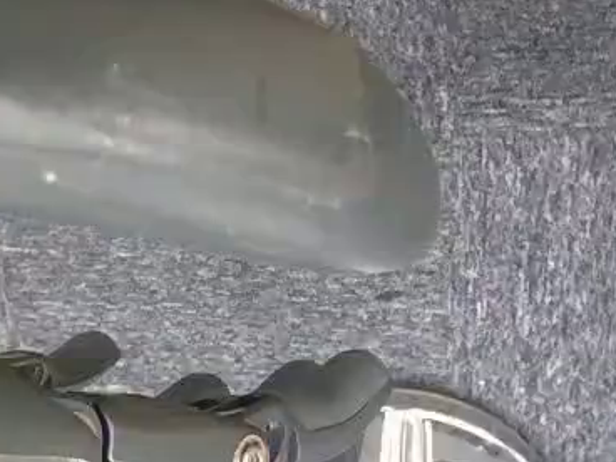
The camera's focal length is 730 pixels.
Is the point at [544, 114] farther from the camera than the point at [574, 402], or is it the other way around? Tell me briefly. The point at [574, 402], by depth.
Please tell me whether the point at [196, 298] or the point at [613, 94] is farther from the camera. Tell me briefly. The point at [196, 298] is farther.
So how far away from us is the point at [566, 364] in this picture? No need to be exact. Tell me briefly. 699 millimetres.
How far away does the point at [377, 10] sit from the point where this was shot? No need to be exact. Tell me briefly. 597 millimetres or so.
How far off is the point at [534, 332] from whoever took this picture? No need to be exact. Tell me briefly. About 690 millimetres from the camera.
